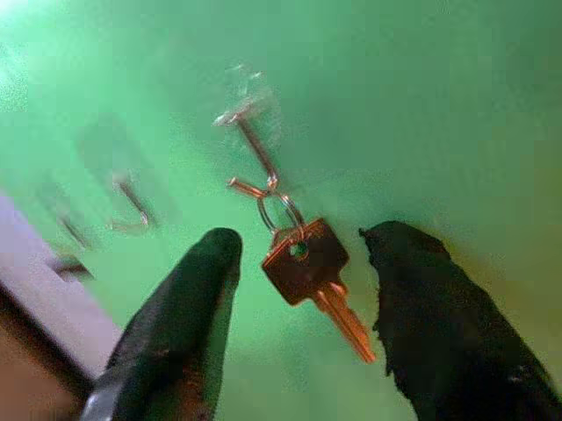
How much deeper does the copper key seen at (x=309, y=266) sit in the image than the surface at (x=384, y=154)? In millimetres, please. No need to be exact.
Estimated 31 mm.
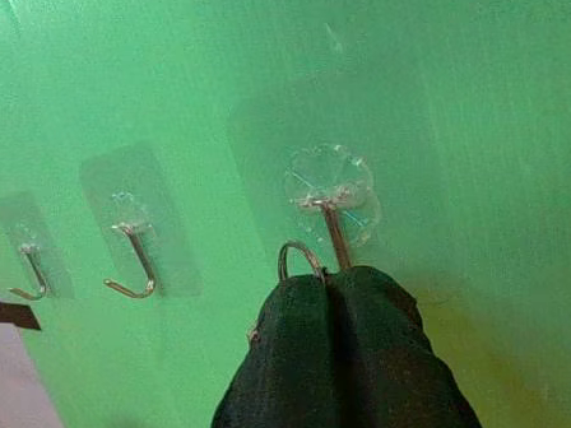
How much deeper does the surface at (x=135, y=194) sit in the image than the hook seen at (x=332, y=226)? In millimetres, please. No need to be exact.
Estimated 51 mm.
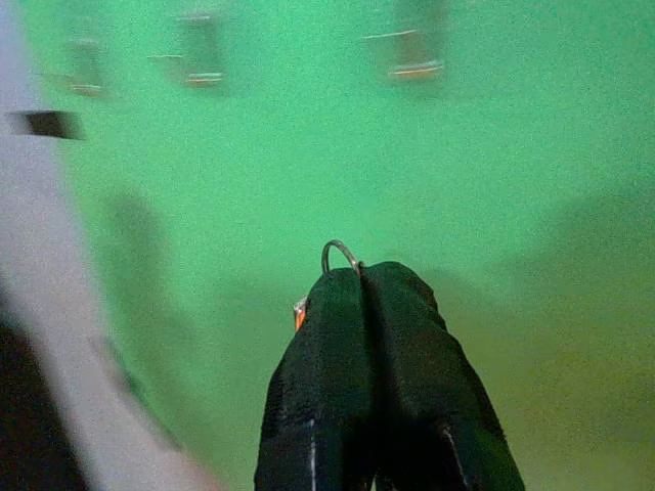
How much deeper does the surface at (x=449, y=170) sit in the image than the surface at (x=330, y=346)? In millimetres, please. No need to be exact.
Estimated 36 mm.
